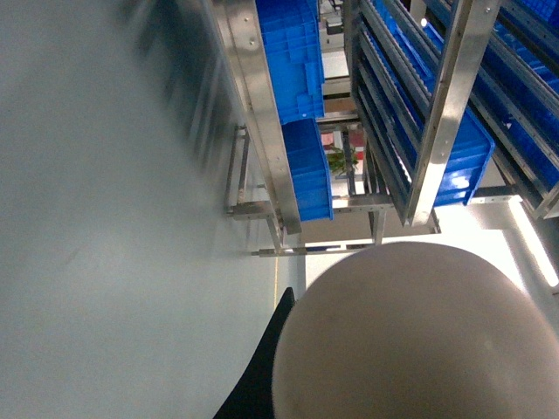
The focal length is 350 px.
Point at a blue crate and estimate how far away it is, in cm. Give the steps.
Pixel: (309, 168)
Edges: (291, 174), (328, 166)
Span in pixels = √((328 - 291)² + (174 - 166)²) = 38 px
Real span ≈ 14.2 cm
Depth = focal length × real span / span in pixels = 350 × 14.2 / 38 = 130.8 cm
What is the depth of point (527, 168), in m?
1.462
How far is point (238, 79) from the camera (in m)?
0.931
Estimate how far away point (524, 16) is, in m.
1.314
